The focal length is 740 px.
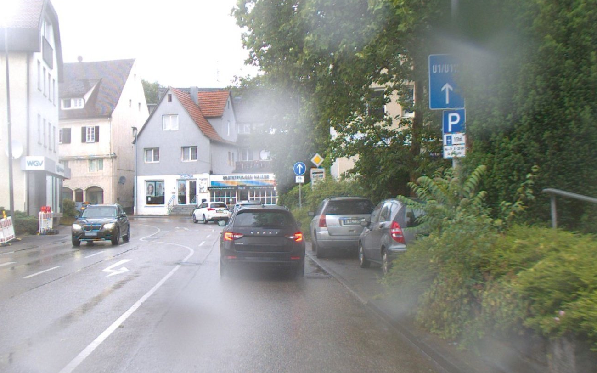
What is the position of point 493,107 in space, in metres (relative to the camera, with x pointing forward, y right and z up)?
(10.20, 2.64, 1.01)

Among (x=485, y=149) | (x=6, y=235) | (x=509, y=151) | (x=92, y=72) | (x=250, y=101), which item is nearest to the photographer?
(x=509, y=151)

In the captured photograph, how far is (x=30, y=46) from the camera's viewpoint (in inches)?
1477

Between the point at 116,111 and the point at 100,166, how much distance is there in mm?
5347

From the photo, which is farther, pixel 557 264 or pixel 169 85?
pixel 169 85

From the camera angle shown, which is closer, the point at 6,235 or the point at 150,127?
the point at 6,235

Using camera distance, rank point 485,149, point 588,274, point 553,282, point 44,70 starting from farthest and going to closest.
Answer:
point 44,70 → point 485,149 → point 553,282 → point 588,274

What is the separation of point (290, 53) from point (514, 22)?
717 cm

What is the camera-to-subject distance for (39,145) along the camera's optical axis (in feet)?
129

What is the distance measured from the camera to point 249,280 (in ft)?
48.0

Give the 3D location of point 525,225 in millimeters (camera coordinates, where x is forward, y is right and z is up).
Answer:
(8306, 2493, -416)

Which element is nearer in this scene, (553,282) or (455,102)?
(553,282)

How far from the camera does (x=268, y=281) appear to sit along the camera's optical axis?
14.3 meters

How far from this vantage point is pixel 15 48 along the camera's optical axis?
37.4m

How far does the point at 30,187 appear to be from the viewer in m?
37.6

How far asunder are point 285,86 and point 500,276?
41.7 ft

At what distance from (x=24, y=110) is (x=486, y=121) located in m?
32.1

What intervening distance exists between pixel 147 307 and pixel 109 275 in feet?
17.0

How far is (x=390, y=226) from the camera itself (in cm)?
1289

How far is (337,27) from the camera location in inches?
602

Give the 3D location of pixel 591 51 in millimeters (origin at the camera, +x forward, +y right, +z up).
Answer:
(9314, 3592, 1575)

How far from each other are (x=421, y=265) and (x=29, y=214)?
32200mm

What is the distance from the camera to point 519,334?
6755mm
